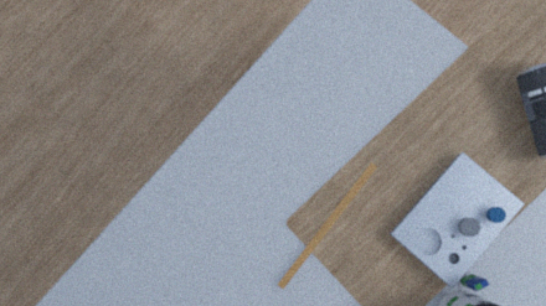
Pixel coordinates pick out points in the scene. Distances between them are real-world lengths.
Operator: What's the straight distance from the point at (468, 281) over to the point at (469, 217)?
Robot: 83 mm
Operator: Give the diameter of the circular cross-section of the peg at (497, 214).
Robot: 21 mm
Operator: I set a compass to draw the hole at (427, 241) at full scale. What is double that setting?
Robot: 36 mm
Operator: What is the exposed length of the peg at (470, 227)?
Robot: 14 mm
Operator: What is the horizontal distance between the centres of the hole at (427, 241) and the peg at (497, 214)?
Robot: 95 mm
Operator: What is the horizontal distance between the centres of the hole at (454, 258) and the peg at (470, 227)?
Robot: 46 mm
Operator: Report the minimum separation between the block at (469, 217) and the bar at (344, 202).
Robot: 68 mm
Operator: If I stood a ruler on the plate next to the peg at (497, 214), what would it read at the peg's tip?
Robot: 16 mm
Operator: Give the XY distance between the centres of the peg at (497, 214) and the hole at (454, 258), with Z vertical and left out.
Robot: 79 mm
